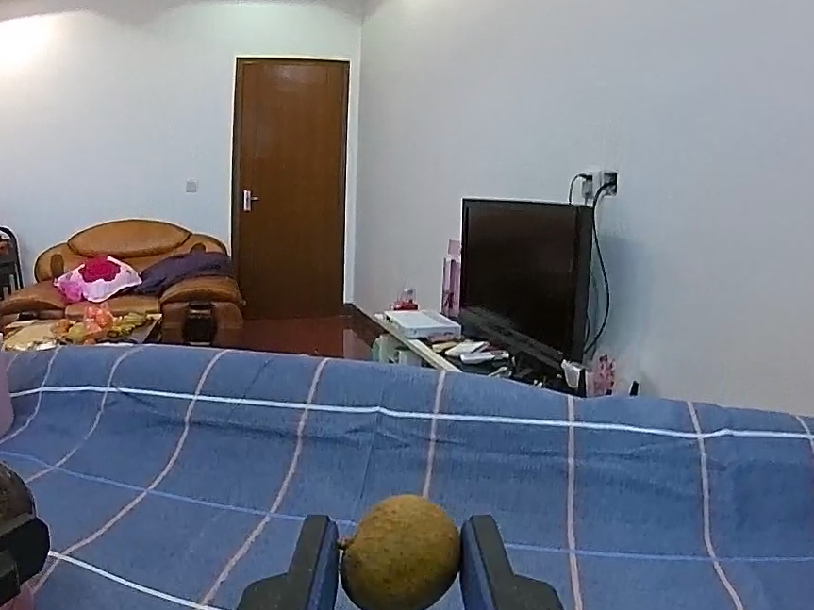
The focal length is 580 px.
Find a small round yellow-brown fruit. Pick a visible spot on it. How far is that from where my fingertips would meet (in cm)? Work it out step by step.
Where the fingertips would meet: at (397, 541), depth ≈ 12.9 cm
Small round yellow-brown fruit: at (399, 560), depth ≈ 10.9 cm
Forward = object depth − fingertip depth = 10.9 − 12.9 = -2.0 cm
Right of the fingertips ≈ 0.0 cm
Down from the fingertips ≈ -0.2 cm
Straight-line distance = √(forward² + right² + down²) = √((-2.0)² + 0.0² + (-0.2)²) = 2.0 cm
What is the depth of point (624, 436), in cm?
34.8
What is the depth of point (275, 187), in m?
4.14
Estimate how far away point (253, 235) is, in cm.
416.9
